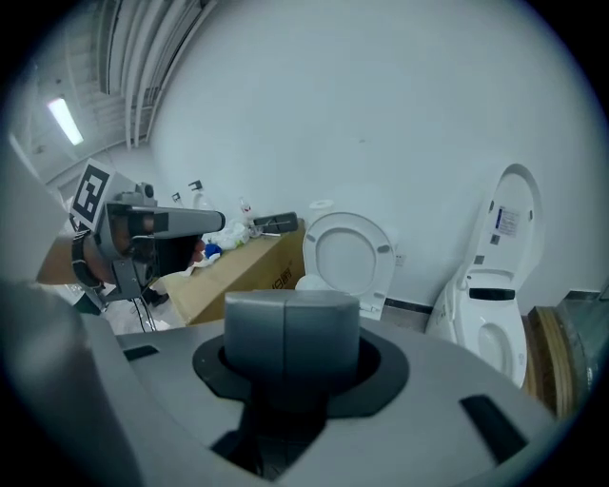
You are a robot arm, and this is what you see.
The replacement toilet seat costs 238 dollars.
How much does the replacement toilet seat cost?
238 dollars
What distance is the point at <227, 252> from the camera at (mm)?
Somewhere near 748 millimeters.
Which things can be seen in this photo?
Two toilets with raised lids or seats, a cardboard box with items on top, a hand-held device with a square black-and-white marker, a ceiling light and a plain wall.
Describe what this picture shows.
A fisheye view of a pale-walled room with two white toilets, a cardboard box holding assorted items, and a person's arm with a grey device bearing a black-and-white marker.
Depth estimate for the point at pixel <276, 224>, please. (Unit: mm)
Depth: 825 millimeters.
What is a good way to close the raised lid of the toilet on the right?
Hold its upper edge and lower it gently.
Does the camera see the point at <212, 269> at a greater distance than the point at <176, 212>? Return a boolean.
true
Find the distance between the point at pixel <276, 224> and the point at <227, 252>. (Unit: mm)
Approximately 321 millimeters.
